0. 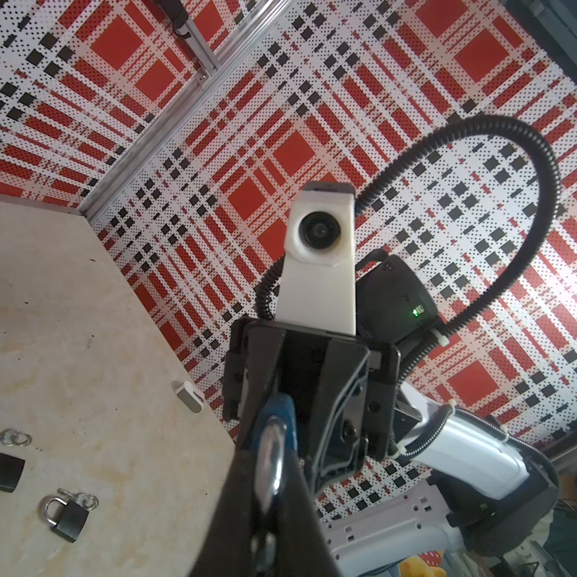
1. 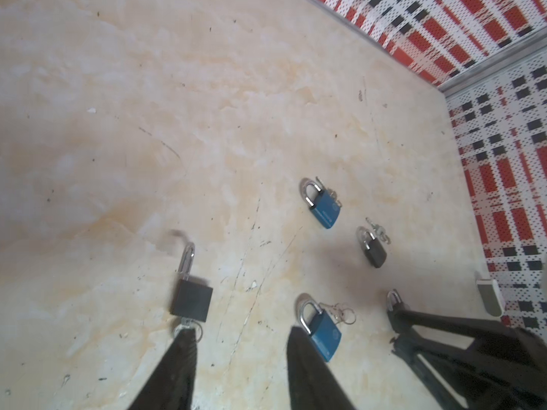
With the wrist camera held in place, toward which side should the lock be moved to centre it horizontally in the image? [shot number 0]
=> right
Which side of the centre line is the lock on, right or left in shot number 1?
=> right
